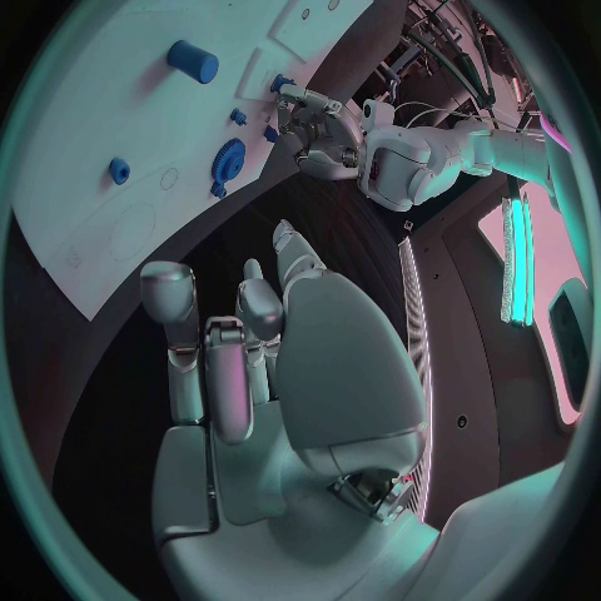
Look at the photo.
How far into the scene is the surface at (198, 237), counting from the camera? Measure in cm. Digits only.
30.6
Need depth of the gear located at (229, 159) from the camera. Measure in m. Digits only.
0.192
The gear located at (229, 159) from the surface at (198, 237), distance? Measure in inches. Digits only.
6.6
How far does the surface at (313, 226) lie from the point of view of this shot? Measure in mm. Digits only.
1007
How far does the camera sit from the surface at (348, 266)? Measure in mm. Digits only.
1115
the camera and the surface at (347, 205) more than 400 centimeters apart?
No
